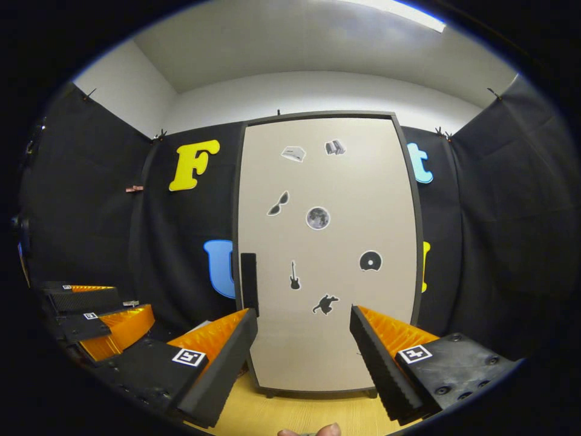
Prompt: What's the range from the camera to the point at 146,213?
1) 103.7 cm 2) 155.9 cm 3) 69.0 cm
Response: 1)

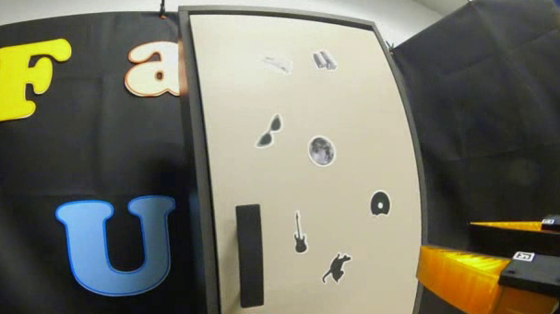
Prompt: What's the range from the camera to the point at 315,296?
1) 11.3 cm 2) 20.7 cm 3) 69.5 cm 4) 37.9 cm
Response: 4)

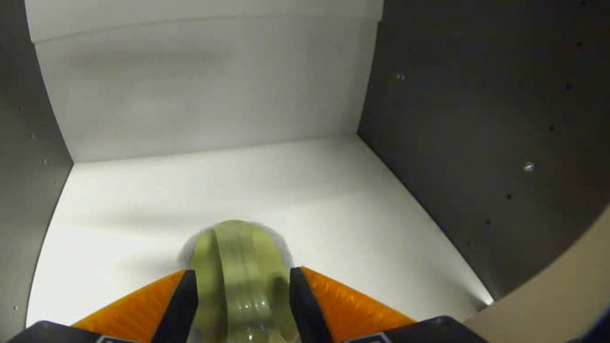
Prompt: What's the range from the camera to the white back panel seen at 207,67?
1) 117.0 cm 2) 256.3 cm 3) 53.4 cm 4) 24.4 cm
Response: 4)

